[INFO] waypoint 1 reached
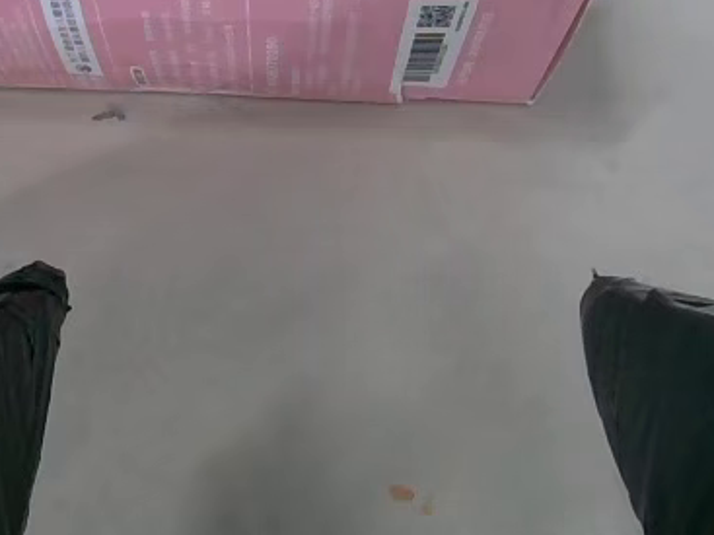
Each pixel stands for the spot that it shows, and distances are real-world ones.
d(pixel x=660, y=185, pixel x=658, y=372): 4 in
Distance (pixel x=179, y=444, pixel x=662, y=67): 6 in
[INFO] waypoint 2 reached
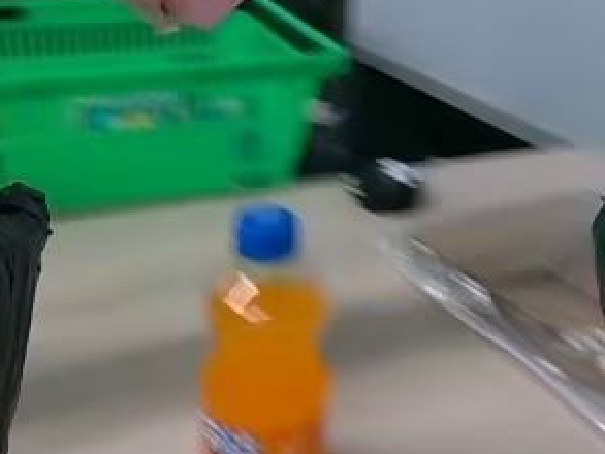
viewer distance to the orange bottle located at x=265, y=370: 14 in
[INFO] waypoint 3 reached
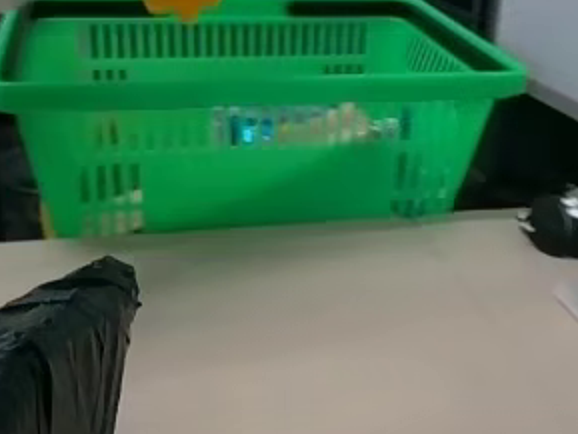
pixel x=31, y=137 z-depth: 22 in
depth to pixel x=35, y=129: 22 in
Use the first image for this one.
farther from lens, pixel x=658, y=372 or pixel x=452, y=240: pixel x=452, y=240
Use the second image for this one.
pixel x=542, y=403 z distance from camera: 19 in
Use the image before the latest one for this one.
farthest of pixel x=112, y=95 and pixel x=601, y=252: pixel x=112, y=95
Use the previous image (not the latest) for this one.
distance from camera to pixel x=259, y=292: 14 in
